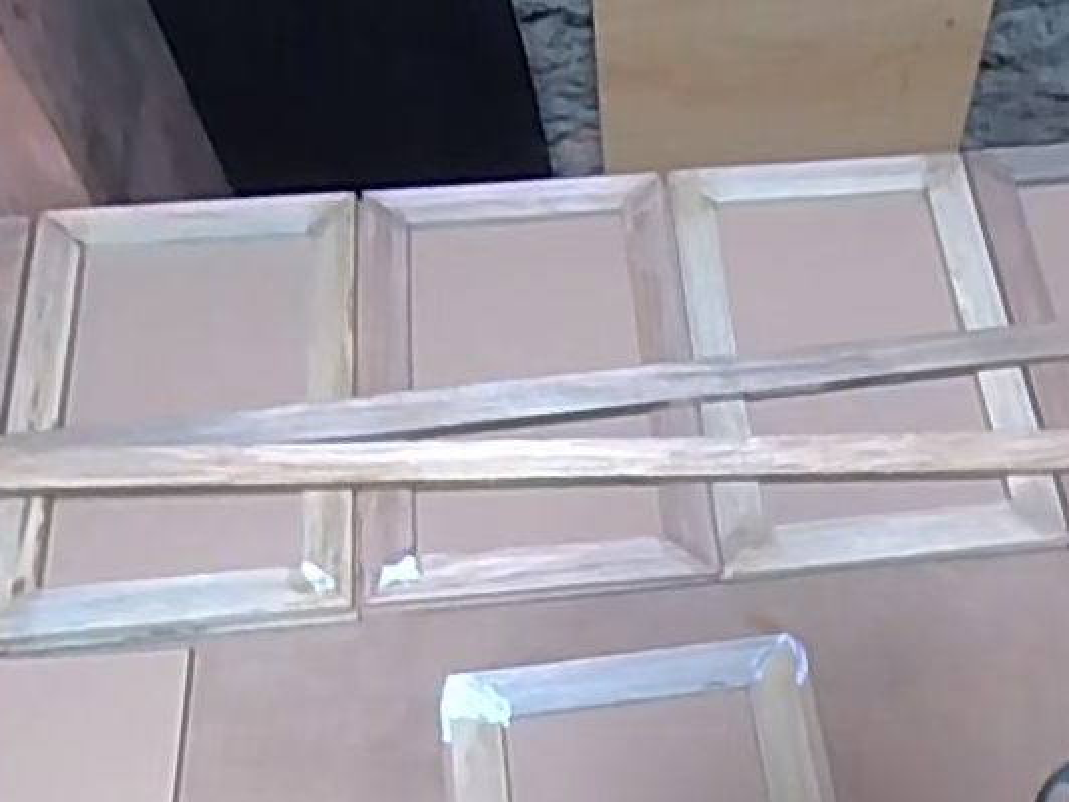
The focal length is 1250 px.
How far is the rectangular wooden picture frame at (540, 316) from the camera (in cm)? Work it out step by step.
Opposite edges: (535, 182), (535, 592)
True span ≈ 25.5 cm
Span in pixels = 592 - 182 = 410 px
Depth = focal length * true span / span in pixels = 1250 * 25.5 / 410 = 77.7 cm
